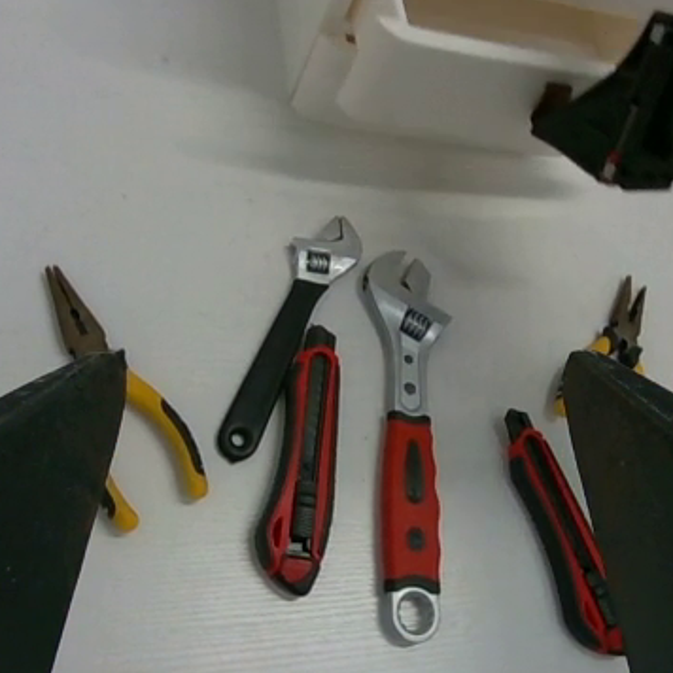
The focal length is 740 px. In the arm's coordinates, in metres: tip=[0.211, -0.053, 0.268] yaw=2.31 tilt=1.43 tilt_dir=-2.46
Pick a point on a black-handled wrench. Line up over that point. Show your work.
Black-handled wrench: at (324, 256)
Where the gripper would land: (168, 579)
Error right in the image ≈ 0.075 m
Error up in the image ≈ 0.212 m
Image right, in the arm's axes = (cos(yaw), sin(yaw)) = (cos(2.31), sin(2.31)) = (-0.674, 0.739)
Image up, in the arm's axes = (-sin(yaw), cos(yaw)) = (-0.739, -0.674)
Move = error right × image right + error up × image up = 0.075 × (-0.674, 0.739) + 0.212 × (-0.739, -0.674) = (-0.207, -0.087) m
Goal = tip + move = (0.211, -0.053) + (-0.207, -0.087) = (0.004, -0.140) m
Length of the move = √((-0.207)² + (-0.087)²) = 0.225 m
Lined up before the move (within 0.02 m)? 0.225 ≥ 0.02, so no
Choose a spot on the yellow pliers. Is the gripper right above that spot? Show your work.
Yellow pliers: at (82, 331)
Where the gripper would land: (168, 579)
Error right in the image ≈ -0.067 m
Error up in the image ≈ 0.129 m
Image right, in the arm's axes = (cos(yaw), sin(yaw)) = (cos(2.31), sin(2.31)) = (-0.674, 0.739)
Image up, in the arm's axes = (-sin(yaw), cos(yaw)) = (-0.739, -0.674)
Move = error right × image right + error up × image up = -0.067 × (-0.674, 0.739) + 0.129 × (-0.739, -0.674) = (-0.050, -0.136) m
Goal = tip + move = (0.211, -0.053) + (-0.050, -0.136) = (0.161, -0.189) m
Length of the move = √((-0.050)² + (-0.136)²) = 0.145 m
Lined up (within 0.02 m)? 0.145 ≥ 0.02, so no
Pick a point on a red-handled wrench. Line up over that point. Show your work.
Red-handled wrench: at (409, 322)
Where the gripper would land: (168, 579)
Error right in the image ≈ 0.137 m
Error up in the image ≈ 0.171 m
Image right, in the arm's axes = (cos(yaw), sin(yaw)) = (cos(2.31), sin(2.31)) = (-0.674, 0.739)
Image up, in the arm's axes = (-sin(yaw), cos(yaw)) = (-0.739, -0.674)
Move = error right × image right + error up × image up = 0.137 × (-0.674, 0.739) + 0.171 × (-0.739, -0.674) = (-0.219, -0.014) m
Goal = tip + move = (0.211, -0.053) + (-0.219, -0.014) = (-0.008, -0.067) m
Length of the move = √((-0.219)² + (-0.014)²) = 0.219 m
Lined up before the move (within 0.02 m)? 0.219 ≥ 0.02, so no
